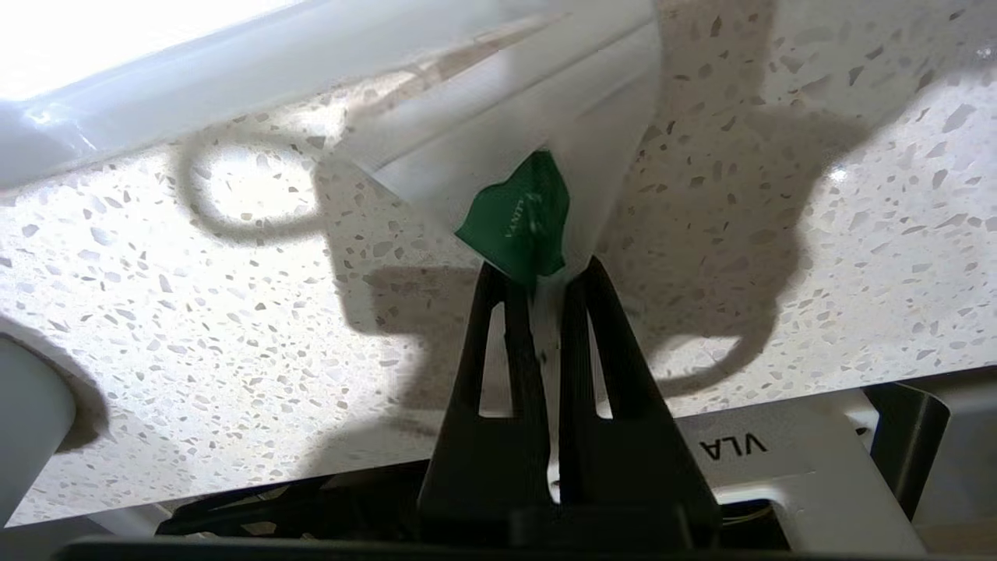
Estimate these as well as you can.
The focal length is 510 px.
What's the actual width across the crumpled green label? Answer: about 2.3 cm
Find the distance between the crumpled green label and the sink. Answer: about 7.0 cm
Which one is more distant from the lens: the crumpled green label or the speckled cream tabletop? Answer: the speckled cream tabletop
